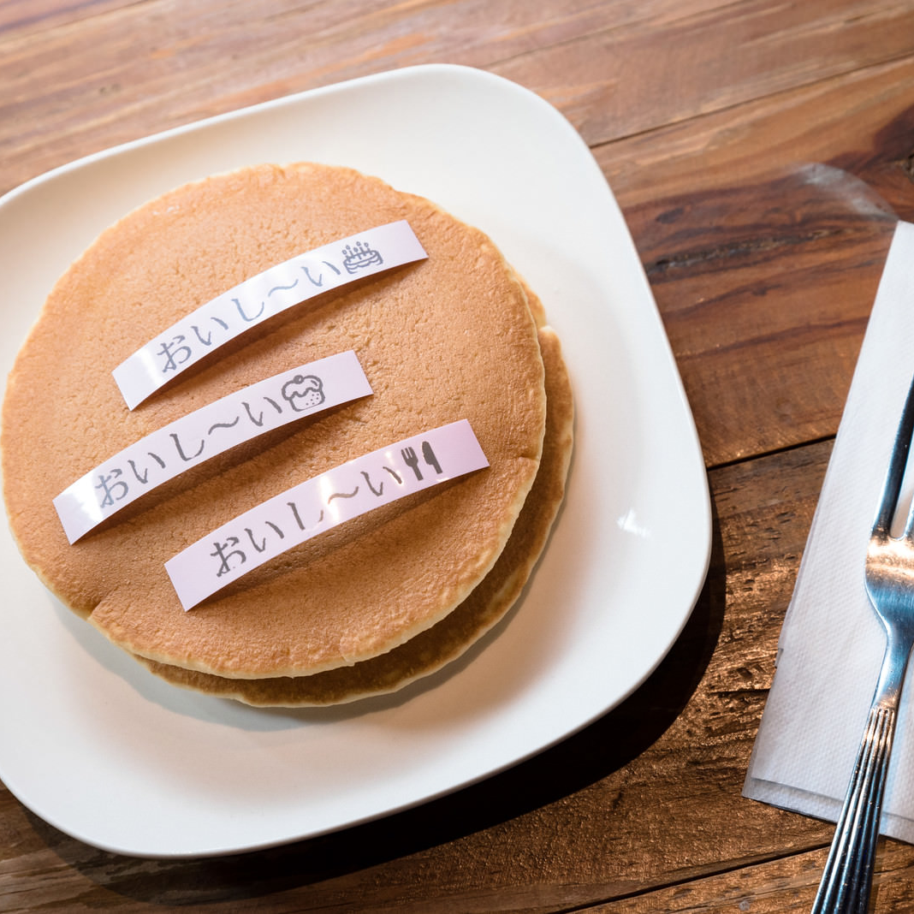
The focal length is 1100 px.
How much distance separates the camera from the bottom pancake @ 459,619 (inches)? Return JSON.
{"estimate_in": 10.1}
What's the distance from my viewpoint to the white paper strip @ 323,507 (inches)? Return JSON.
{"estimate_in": 9.3}
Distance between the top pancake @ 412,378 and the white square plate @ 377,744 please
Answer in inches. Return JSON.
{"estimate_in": 3.3}
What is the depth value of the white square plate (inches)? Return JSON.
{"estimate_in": 9.9}
